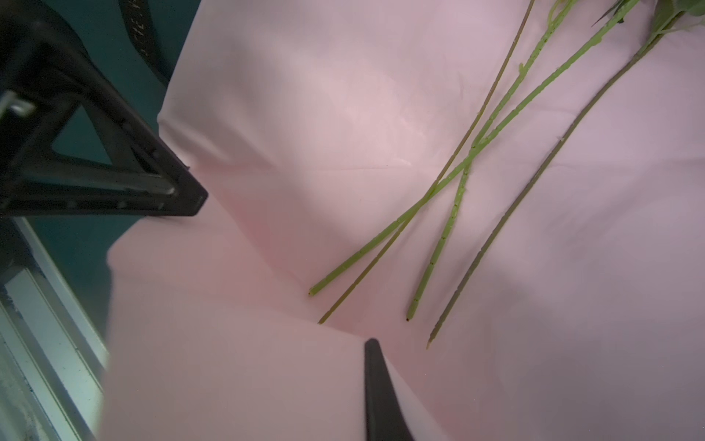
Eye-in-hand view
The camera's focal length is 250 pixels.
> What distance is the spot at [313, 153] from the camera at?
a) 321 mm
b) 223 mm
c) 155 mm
b) 223 mm
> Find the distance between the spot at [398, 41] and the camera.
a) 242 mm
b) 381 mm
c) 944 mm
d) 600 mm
a) 242 mm
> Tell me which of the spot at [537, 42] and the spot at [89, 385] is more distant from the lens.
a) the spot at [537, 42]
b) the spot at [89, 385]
a) the spot at [537, 42]
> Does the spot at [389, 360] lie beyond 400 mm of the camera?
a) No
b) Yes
a) No
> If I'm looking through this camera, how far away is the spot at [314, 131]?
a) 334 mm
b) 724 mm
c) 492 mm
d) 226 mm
d) 226 mm
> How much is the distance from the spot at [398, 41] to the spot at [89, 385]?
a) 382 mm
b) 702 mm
a) 382 mm
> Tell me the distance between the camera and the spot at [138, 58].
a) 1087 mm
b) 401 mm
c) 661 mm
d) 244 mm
d) 244 mm
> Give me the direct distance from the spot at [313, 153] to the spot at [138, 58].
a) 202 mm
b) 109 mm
a) 202 mm
